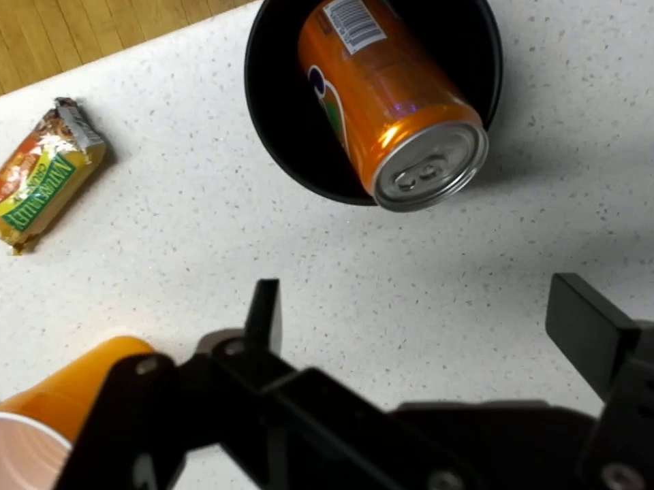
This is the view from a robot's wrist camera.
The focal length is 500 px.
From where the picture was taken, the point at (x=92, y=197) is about 34.5 cm away.
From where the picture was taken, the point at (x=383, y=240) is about 32.3 cm away.
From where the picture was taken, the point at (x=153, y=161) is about 33.2 cm away.
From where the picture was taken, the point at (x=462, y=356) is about 33.6 cm away.
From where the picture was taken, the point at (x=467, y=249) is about 31.7 cm away.
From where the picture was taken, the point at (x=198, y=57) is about 31.0 cm away.
